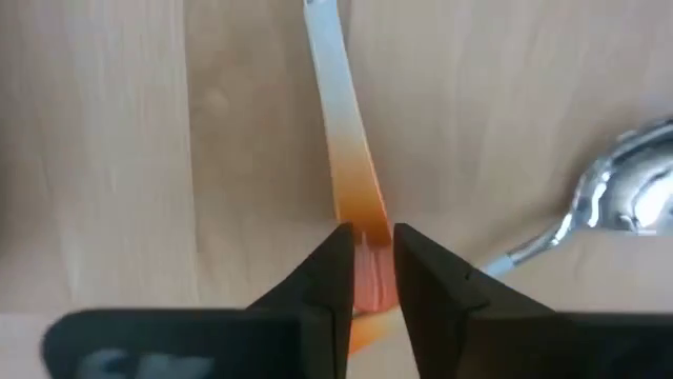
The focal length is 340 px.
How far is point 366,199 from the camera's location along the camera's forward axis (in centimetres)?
11.4

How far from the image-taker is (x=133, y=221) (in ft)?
0.369

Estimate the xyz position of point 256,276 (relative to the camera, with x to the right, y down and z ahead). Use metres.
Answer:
(-0.028, 0.031, 0.121)

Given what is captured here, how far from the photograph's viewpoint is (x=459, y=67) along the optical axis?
0.342 feet

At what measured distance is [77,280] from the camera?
4.63 inches

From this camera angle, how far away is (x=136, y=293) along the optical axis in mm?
120

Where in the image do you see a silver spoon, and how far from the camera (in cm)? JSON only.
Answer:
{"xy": [599, 204], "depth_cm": 11.5}

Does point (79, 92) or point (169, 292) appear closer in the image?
point (79, 92)

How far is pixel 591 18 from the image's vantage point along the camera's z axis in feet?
0.336

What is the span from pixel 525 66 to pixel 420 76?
0.109ft

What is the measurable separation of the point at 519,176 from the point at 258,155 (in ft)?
0.288

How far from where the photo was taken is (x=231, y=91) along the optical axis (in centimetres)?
10.2

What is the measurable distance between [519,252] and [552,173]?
0.099 ft

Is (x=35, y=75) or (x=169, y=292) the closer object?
(x=35, y=75)

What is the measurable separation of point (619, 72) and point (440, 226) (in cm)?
7.5

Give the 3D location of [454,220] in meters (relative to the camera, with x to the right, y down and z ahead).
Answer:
(0.042, 0.012, 0.119)

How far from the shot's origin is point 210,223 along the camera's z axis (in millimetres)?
115
